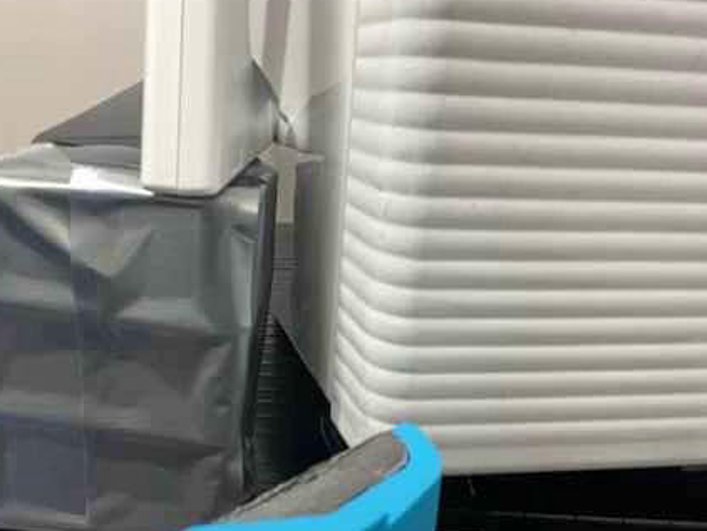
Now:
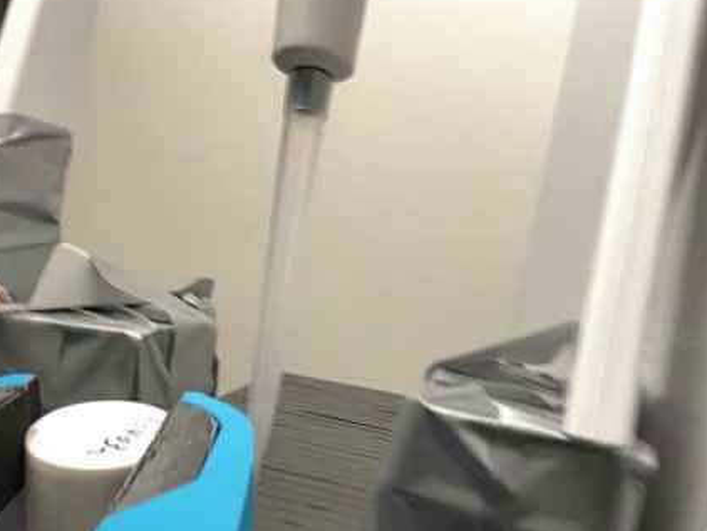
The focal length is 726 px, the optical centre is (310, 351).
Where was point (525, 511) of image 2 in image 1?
[125, 296]
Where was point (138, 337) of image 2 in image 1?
out of view
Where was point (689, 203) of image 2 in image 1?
out of view
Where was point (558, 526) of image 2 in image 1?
[167, 307]
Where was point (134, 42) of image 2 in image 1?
out of view
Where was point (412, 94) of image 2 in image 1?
out of view
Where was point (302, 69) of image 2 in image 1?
out of view
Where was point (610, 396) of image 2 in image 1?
[186, 127]
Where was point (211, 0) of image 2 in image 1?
out of view
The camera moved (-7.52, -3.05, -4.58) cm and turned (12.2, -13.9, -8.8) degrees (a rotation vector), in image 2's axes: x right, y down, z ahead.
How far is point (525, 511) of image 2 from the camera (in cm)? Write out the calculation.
In image 1: (125, 296)
Lens distortion: small
Corrected for the turn = (125, 296) rotated by (-12.2, 13.9, 8.8) degrees = (303, 437)
Parallax in x = 303 - 525 = -222 px
Pixels from centre = 303 - 310 = -7 px
Depth = (focal length * move right - pixels from centre * move ahead) / parallax = (726 * (-7.52) - (-7) * (-4.58)) / (-222) = (-5459.52 - 32.06) / (-222) = -5491.58 / (-222) = 24.7 cm
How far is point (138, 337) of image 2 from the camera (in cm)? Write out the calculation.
In image 1: out of view, so can't triangulate
Depth: about 32.2 cm
